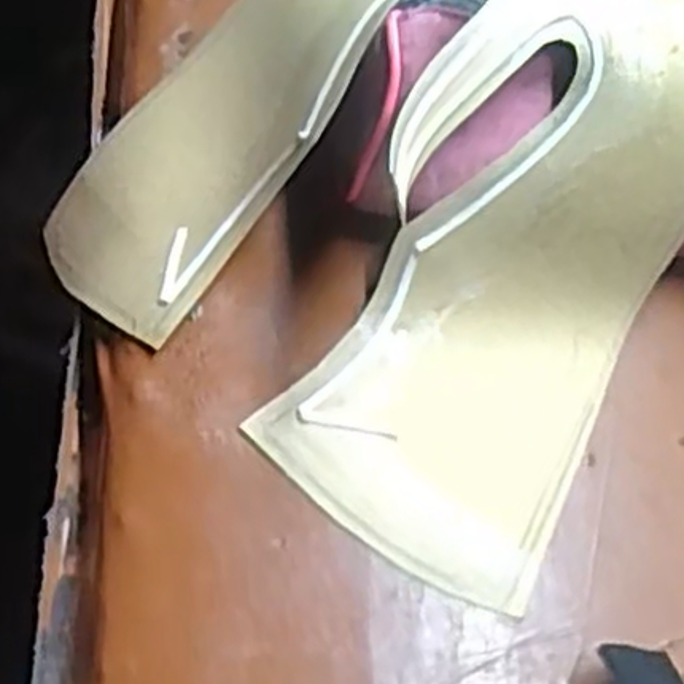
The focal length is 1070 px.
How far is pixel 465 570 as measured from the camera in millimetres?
327

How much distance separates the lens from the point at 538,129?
1.175 ft

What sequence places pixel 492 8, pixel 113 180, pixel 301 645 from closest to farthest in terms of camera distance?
pixel 301 645
pixel 492 8
pixel 113 180

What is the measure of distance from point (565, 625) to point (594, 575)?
1.9cm

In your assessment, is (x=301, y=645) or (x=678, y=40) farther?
(x=678, y=40)

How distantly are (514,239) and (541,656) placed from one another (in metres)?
0.133

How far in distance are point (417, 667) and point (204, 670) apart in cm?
5.9

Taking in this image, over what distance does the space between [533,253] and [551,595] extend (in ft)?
0.367

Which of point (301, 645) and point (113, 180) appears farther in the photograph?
point (113, 180)

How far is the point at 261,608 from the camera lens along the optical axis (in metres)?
0.317

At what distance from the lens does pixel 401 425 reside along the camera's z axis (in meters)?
0.347

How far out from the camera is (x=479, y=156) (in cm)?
36.0

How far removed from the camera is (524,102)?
358 millimetres

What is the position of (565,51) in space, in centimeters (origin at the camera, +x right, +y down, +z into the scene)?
(7.6, -9.8, 35.4)

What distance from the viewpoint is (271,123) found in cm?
36.2

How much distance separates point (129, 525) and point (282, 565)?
0.154 ft

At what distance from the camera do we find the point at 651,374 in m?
0.369

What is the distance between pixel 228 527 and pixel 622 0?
0.219 meters

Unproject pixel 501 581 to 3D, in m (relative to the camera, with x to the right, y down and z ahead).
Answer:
(0.047, 0.070, 0.327)

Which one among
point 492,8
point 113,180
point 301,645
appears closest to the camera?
point 301,645

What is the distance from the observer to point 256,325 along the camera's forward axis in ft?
1.174

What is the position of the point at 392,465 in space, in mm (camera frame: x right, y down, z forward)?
(16, 37, 340)
